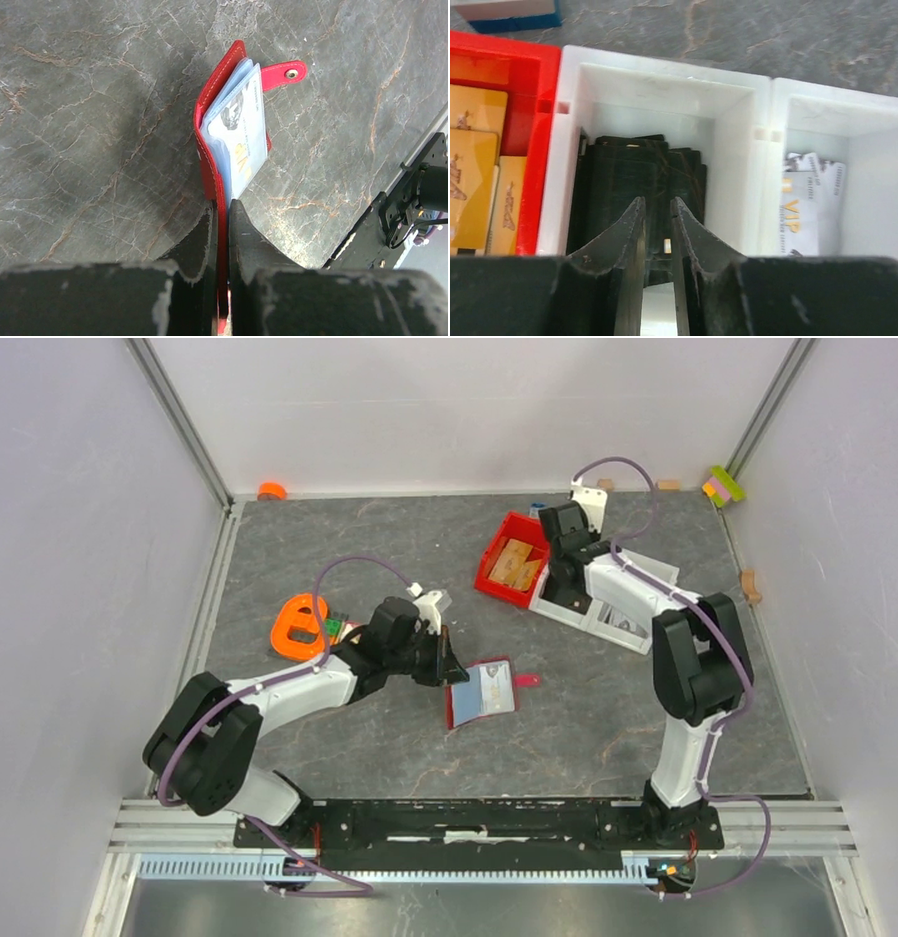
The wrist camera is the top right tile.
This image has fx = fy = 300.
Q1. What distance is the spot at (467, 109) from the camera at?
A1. Roughly 215 mm.

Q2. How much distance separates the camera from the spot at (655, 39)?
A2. Roughly 252 mm.

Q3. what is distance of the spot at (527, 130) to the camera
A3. Roughly 225 mm.

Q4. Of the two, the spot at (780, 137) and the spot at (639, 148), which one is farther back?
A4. The spot at (639, 148).

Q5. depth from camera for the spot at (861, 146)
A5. Roughly 253 mm.

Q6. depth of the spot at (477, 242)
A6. Roughly 211 mm.

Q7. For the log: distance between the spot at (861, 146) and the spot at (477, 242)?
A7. Roughly 307 mm.

